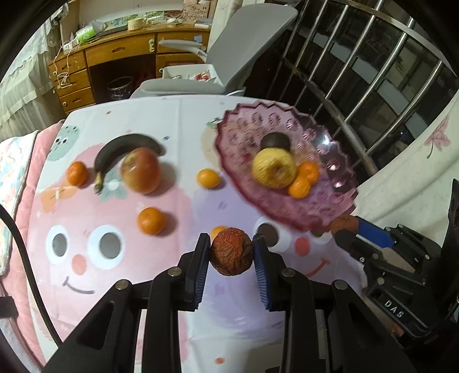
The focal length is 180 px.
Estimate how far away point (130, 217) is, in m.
0.238
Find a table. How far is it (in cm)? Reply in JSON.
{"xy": [110, 275], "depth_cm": 19.2}
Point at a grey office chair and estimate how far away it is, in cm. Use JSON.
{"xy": [229, 63], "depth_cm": 50.7}
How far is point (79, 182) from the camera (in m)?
0.224
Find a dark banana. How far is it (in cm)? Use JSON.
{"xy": [126, 149], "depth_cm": 27.5}
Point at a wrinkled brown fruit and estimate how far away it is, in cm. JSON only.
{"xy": [232, 252], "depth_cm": 10.7}
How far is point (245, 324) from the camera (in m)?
0.200
